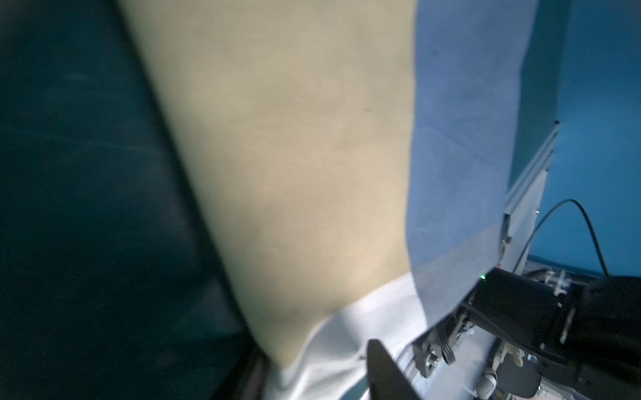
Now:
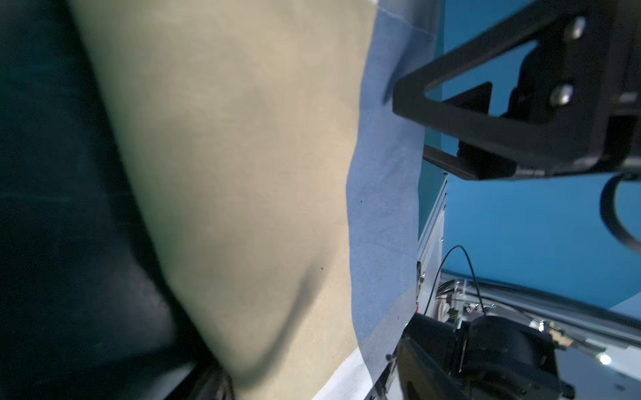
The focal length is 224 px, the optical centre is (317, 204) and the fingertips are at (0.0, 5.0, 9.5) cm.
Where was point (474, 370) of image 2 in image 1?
[589, 343]
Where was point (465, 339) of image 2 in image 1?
[573, 308]
